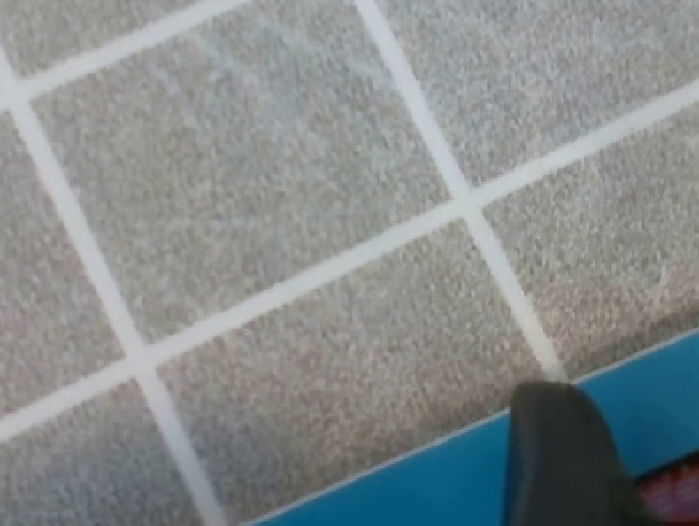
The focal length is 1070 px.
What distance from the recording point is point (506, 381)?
14.3 centimetres

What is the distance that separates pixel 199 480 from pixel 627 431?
0.055 meters

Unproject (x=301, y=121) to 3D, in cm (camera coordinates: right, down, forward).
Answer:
(-0.6, -1.9, 14.5)

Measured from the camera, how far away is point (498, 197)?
146mm

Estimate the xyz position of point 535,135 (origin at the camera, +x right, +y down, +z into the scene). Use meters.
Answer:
(0.025, -0.017, 0.147)

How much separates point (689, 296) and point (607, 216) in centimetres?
1.5

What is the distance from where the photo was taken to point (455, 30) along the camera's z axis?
148 mm

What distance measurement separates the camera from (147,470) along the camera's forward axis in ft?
0.452

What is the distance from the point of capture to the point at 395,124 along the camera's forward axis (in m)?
0.146

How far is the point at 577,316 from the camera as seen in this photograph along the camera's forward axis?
145 millimetres

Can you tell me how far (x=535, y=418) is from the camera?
102 millimetres

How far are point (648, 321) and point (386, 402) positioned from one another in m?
0.037

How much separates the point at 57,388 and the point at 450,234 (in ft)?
0.180

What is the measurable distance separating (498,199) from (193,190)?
4.1 centimetres

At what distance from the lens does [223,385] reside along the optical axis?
0.140m

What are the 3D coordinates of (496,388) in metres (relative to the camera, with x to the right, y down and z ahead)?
(0.019, 0.017, 0.143)

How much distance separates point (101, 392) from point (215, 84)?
0.043 meters

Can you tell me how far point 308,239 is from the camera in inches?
5.63
